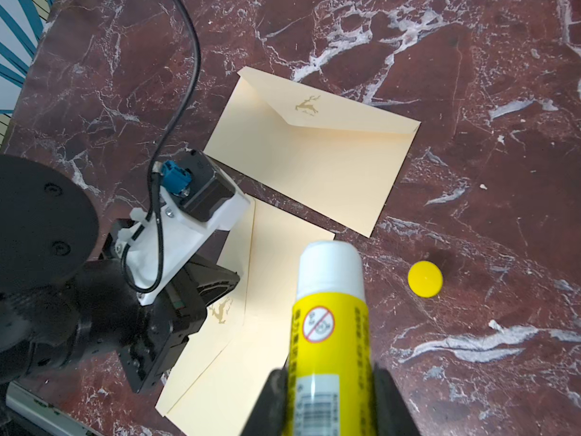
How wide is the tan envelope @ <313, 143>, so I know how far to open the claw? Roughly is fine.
approximately 11 cm
